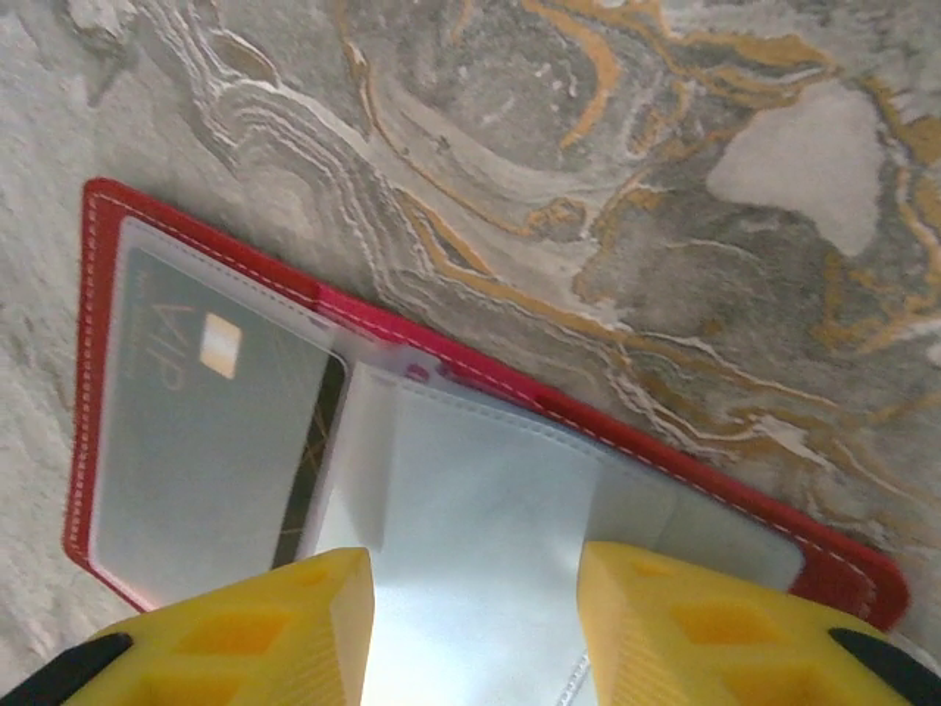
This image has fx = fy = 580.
[request] Please state the horizontal and vertical adjustment that aligns the gripper's axis with the card holder located at <90, 383>. In millimeters, please.
[reply] 92mm to the left and 7mm up.
[request] the depth at the card holder located at <90, 383>, in millimeters?
[reply] 136mm or so.
